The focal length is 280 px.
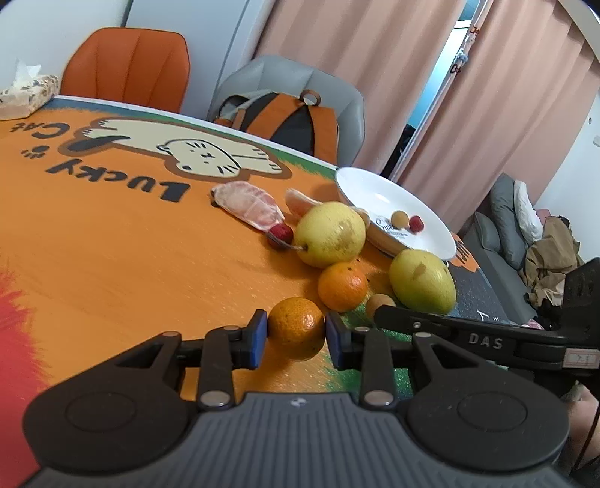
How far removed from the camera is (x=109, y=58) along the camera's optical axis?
62.6cm

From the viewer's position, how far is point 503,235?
160.6cm

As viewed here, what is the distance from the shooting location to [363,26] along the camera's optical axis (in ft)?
3.543

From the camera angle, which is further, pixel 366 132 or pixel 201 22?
pixel 366 132

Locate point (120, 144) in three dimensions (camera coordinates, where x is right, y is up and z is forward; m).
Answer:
(-0.240, 0.144, 0.304)

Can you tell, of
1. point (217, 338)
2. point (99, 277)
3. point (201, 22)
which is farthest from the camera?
point (201, 22)

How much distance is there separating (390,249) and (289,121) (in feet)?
1.765

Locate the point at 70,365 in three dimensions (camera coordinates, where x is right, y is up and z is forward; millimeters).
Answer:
(-135, -68, 114)

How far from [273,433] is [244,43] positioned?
112.4cm

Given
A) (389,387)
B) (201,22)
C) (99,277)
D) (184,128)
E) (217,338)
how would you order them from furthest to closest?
(201,22) → (184,128) → (99,277) → (217,338) → (389,387)

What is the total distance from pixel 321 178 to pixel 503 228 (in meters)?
1.854

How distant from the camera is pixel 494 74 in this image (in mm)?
1123

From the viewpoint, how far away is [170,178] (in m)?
0.289

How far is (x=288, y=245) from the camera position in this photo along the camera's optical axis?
0.793ft

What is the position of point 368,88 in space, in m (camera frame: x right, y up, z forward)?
(0.390, 0.889, 1.314)

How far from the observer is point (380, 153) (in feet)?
5.103

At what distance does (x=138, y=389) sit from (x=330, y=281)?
0.180m

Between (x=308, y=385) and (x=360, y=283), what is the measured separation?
9.3cm

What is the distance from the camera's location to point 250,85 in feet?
2.415

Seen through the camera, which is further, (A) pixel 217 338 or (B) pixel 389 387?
(A) pixel 217 338

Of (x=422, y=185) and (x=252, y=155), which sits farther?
(x=422, y=185)

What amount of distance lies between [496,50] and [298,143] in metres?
1.545

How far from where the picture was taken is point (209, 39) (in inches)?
30.64
